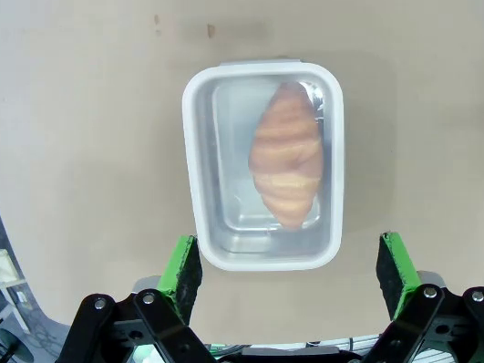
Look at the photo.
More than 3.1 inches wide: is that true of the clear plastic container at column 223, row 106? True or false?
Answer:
True
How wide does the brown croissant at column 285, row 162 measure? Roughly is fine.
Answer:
3 inches
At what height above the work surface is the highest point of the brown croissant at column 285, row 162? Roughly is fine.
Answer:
2 inches
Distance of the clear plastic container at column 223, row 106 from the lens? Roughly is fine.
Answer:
13 inches
